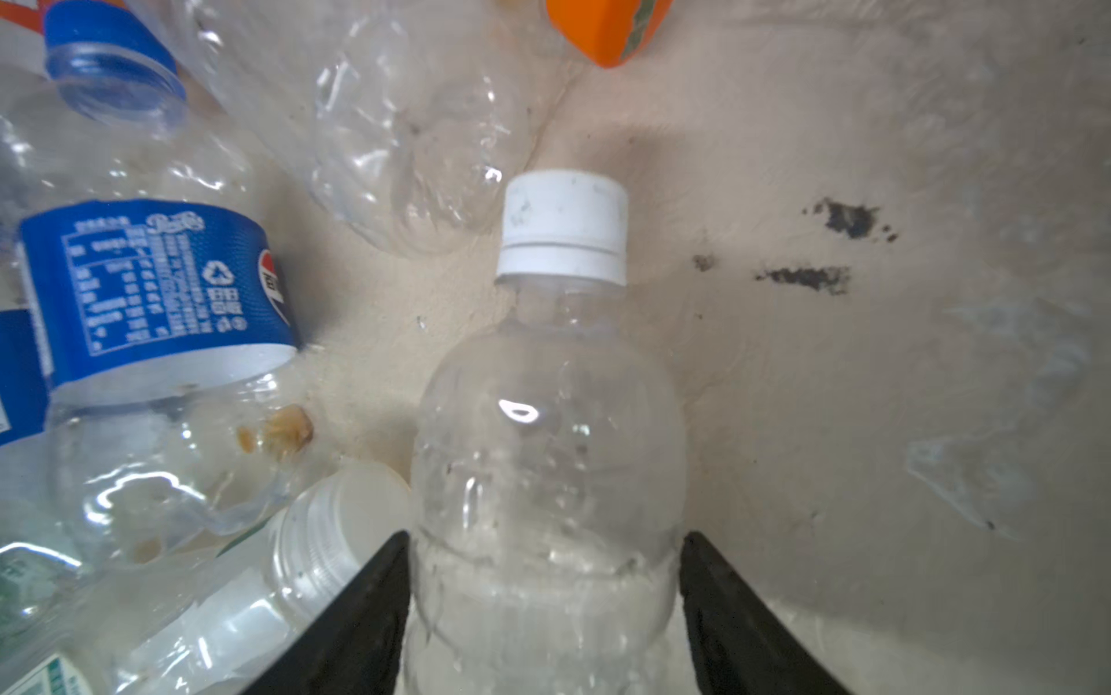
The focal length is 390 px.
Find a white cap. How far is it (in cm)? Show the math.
Pixel: (565, 223)
Edge pixels: (561, 276), (568, 170)
Size in the image = √((568 − 561)² + (276 − 170)²) = 106 px
Real size ≈ 2.1 cm
Distance = focal length × real size / size in the image = 390 × 2.1 / 106 = 7.7 cm
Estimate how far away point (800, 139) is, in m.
0.111
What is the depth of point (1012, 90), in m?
0.101
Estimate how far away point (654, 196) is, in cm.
12.0
